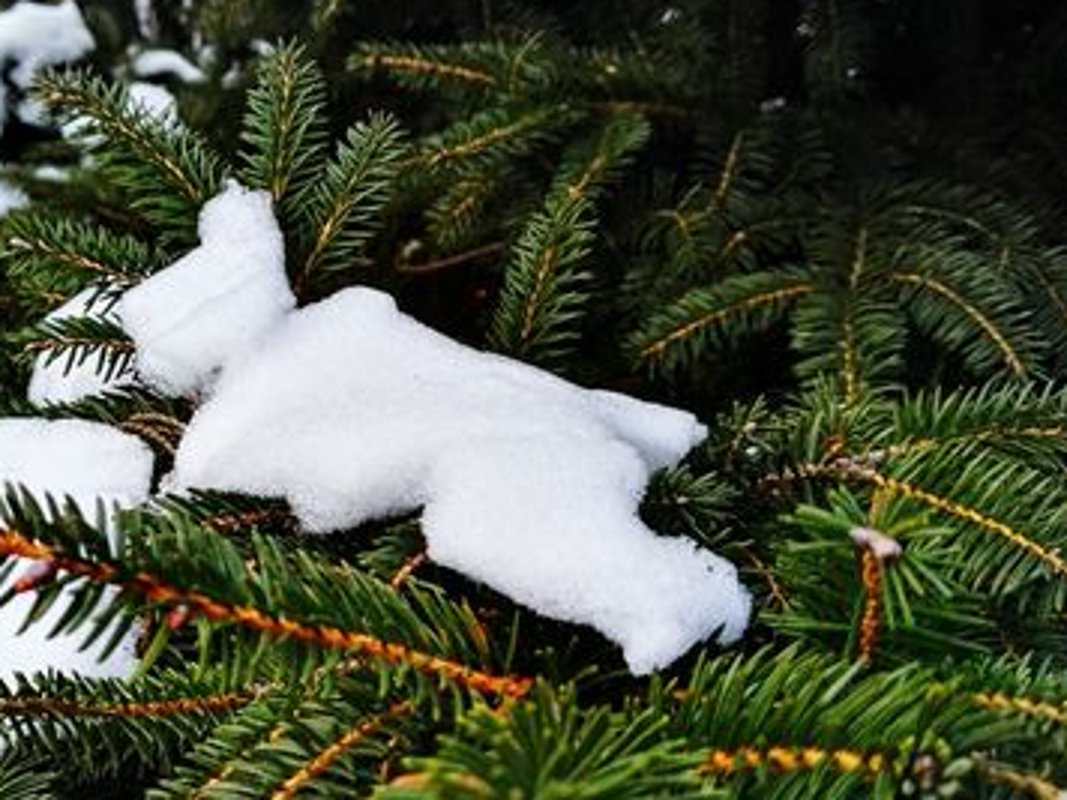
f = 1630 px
- more remote of pixel [52, 456] and pixel [810, 600]: pixel [52, 456]
- distance from camera to the snow clump at [424, 438]: 54.8 cm
- pixel [828, 612] camera depth: 49.8 cm
- pixel [457, 402] z-depth: 56.2 cm
